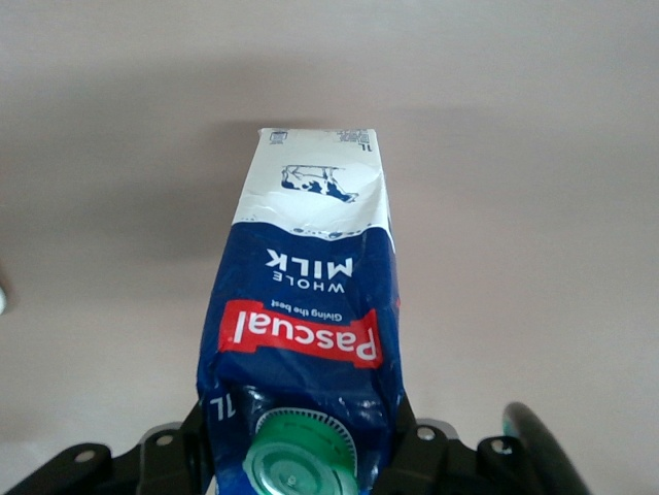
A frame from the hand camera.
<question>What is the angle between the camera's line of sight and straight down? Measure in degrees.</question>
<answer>about 29 degrees</answer>
